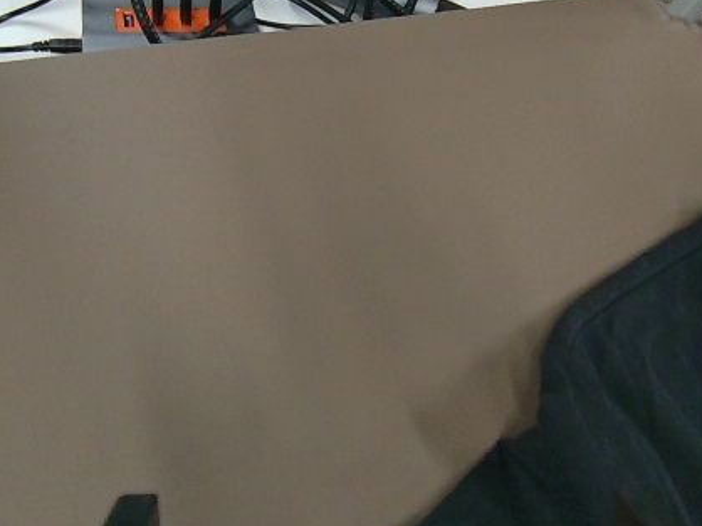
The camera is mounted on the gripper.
Q: Out of point <277, 515> and point <662, 432>, which one is the farther away?
A: Point <662, 432> is the farther one.
Q: I want to know how far point <291, 172> is from the camera. [millimetres]
A: It's 332 mm away.
Q: Who is nearer to the camera, point <136, 516> or point <219, 399>?
A: Point <136, 516>, by the look of it.
